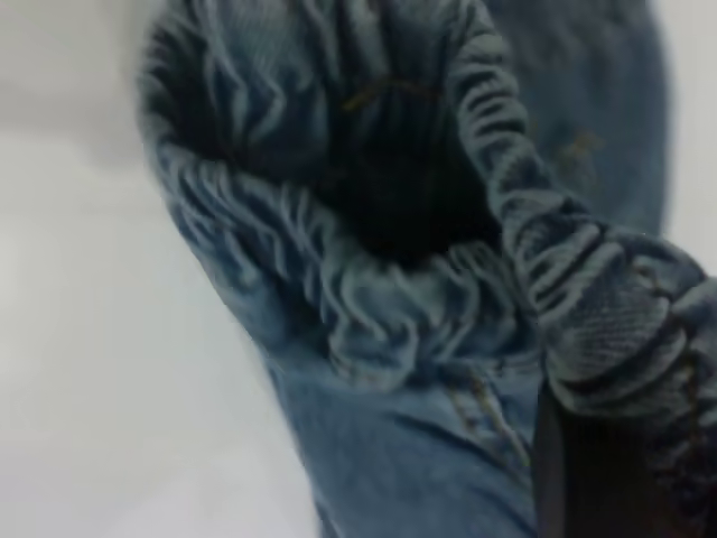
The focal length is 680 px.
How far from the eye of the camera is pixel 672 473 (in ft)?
0.34

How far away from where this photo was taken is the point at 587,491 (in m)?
0.09

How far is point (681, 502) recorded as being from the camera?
10.3 centimetres

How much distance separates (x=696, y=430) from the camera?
10.5 cm

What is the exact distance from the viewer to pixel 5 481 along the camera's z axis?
243 millimetres

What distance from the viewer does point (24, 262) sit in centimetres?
20.6

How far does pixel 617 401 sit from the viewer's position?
10.8cm

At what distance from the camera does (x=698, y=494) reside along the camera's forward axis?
0.10m
